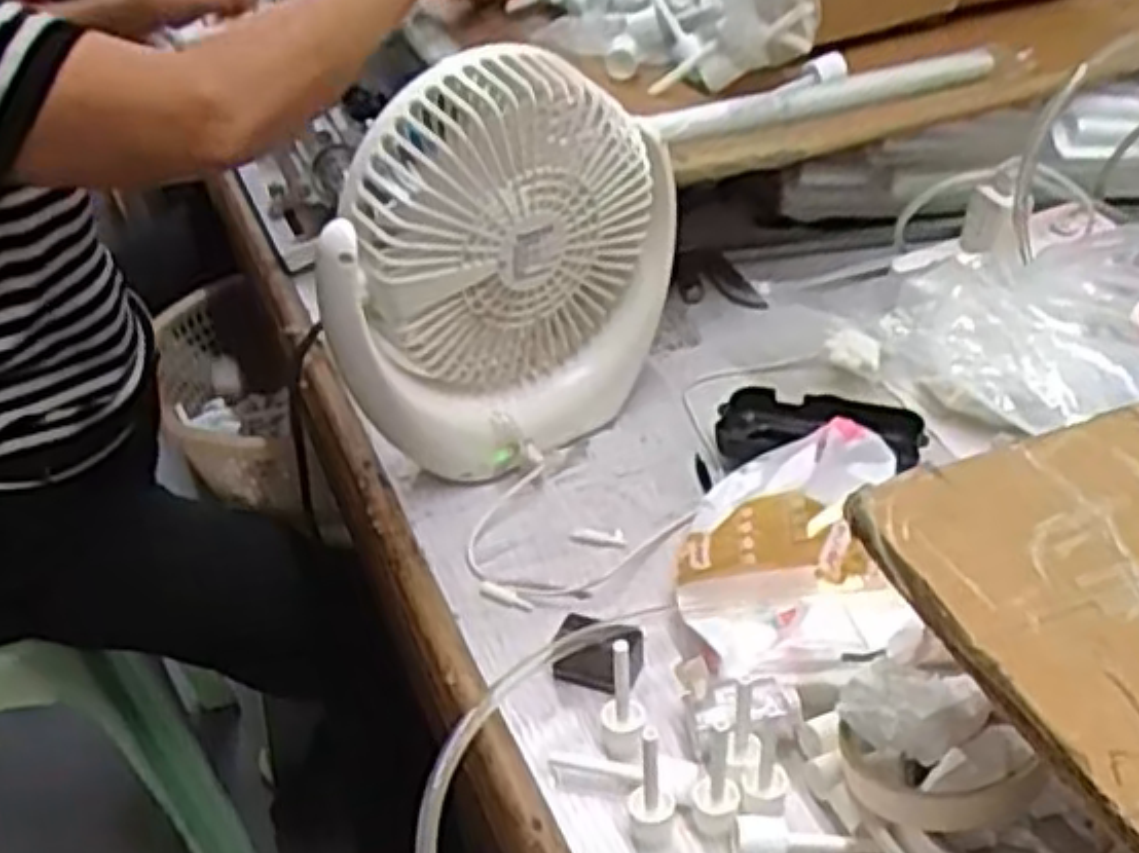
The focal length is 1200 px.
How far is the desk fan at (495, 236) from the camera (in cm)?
63.6
